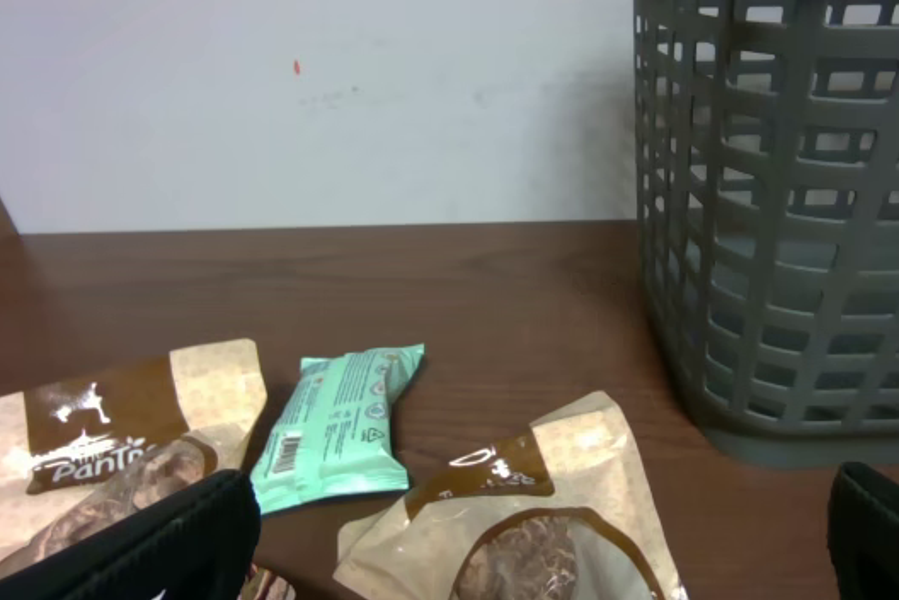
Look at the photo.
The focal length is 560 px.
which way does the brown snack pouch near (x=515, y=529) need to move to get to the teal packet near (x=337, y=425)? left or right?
left
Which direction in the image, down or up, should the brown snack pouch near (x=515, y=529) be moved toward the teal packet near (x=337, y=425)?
up
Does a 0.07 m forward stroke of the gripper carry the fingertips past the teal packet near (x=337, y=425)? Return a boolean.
False
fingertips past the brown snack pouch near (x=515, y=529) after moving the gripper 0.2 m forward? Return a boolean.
True
